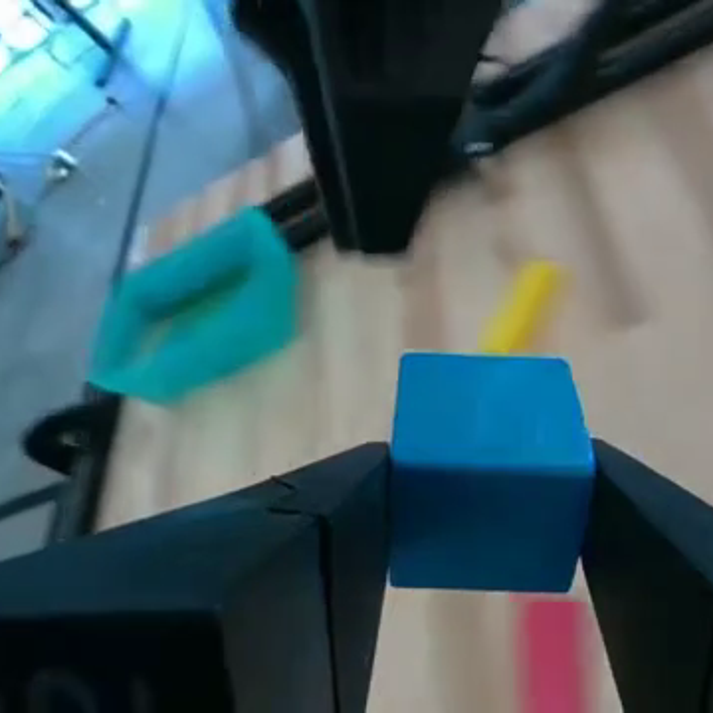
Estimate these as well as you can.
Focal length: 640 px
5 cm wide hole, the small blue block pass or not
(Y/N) Y.
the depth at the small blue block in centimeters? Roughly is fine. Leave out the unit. 10
